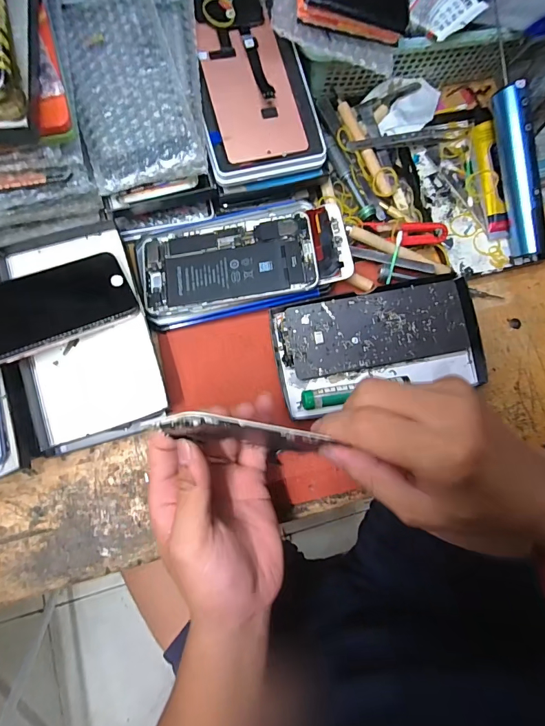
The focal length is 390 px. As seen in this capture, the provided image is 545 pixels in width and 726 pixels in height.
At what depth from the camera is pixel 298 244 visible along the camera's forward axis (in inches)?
13.73

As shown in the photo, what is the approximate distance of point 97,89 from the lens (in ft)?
1.033

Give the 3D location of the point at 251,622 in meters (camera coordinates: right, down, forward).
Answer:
(-0.013, 0.167, 0.250)

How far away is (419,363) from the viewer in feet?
1.160

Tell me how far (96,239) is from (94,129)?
87mm

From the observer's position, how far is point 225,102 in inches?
13.34

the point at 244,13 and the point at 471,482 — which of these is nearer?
the point at 471,482

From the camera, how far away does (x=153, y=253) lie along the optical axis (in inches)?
14.33

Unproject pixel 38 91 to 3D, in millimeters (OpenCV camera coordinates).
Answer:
(-155, -180, 261)

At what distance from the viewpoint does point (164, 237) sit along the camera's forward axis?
0.366 metres

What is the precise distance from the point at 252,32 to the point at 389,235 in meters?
0.216

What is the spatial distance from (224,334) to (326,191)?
0.556 feet

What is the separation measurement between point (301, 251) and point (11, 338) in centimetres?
24.5

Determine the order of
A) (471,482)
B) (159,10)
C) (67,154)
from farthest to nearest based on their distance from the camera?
(159,10) → (67,154) → (471,482)

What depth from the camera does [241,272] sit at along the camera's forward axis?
13.74 inches

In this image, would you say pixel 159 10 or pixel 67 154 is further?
pixel 159 10

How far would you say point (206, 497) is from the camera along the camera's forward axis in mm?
236

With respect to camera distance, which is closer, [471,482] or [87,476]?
[471,482]

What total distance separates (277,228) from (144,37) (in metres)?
0.180

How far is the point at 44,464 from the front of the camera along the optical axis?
33.3 cm

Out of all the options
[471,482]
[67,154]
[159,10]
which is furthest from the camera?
[159,10]

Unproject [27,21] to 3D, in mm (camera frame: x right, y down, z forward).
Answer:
(-158, -220, 254)

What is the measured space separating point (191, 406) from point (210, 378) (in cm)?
2.9
